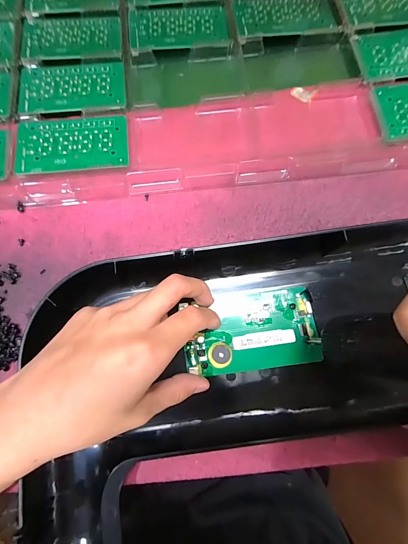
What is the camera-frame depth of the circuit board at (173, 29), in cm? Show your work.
Edges: (129, 31), (227, 25)
Actual size parallel to the image plane ~ 10.9 cm
Size in pixels = sqrt((227 - 129)**2 + (31 - 25)**2) = 98 px
Focal length ~ 290 px
Depth = focal length * actual size / size in pixels = 290 * 10.9 / 98 = 32.3 cm
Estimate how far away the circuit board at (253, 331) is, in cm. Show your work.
Edges: (183, 347), (317, 329)
Actual size parallel to the image plane ~ 10.8 cm
Size in pixels = sqrt((317 - 183)**2 + (347 - 329)**2) = 135 px
Depth = focal length * actual size / size in pixels = 290 * 10.8 / 135 = 23.2 cm
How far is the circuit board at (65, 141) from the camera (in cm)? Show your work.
Edges: (15, 148), (128, 140)
Actual size parallel to the image plane ~ 10.9 cm
Size in pixels = sqrt((128 - 15)**2 + (148 - 140)**2) = 113 px
Depth = focal length * actual size / size in pixels = 290 * 10.9 / 113 = 28.0 cm
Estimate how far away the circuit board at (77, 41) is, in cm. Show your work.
Edges: (21, 40), (121, 36)
Actual size parallel to the image plane ~ 11.1 cm
Size in pixels = sqrt((121 - 21)**2 + (40 - 36)**2) = 100 px
Depth = focal length * actual size / size in pixels = 290 * 11.1 / 100 = 32.2 cm
